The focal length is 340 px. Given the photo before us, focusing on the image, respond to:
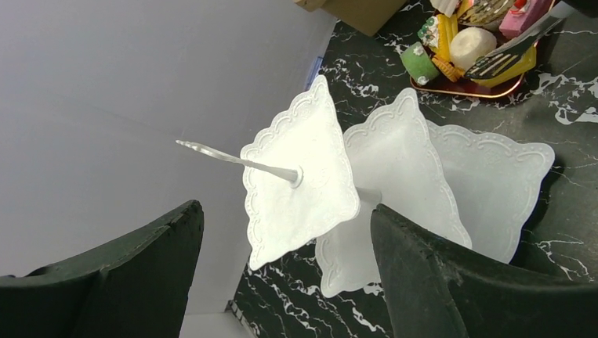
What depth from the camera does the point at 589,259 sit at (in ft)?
1.134

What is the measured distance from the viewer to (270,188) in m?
0.352

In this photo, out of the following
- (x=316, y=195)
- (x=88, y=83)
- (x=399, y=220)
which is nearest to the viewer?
(x=399, y=220)

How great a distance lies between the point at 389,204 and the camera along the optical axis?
0.385 meters

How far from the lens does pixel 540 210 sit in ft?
1.269

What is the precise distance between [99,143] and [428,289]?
2.215 feet

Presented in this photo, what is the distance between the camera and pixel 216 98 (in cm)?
71.0

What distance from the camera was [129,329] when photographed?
8.1 centimetres

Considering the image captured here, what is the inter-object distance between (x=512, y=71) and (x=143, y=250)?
1.512 feet

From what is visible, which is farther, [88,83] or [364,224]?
[88,83]

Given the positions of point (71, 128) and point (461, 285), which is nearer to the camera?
point (461, 285)

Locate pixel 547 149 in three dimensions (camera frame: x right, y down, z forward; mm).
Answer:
(271, -21, 372)

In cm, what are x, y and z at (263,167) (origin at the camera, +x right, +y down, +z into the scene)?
(-3.4, -0.1, 32.4)

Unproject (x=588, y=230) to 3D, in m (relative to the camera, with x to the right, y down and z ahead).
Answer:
(0.297, 0.063, 0.351)

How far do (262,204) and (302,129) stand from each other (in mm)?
89

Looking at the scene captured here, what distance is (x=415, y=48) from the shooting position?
1.626 ft

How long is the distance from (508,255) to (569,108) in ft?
0.594

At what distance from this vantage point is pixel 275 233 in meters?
0.325

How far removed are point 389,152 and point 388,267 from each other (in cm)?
29.4

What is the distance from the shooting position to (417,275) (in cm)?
9.4

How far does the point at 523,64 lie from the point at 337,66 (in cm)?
38.4

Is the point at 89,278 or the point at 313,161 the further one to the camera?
the point at 313,161

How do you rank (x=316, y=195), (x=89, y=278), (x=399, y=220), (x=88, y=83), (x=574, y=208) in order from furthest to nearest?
(x=88, y=83) → (x=574, y=208) → (x=316, y=195) → (x=399, y=220) → (x=89, y=278)
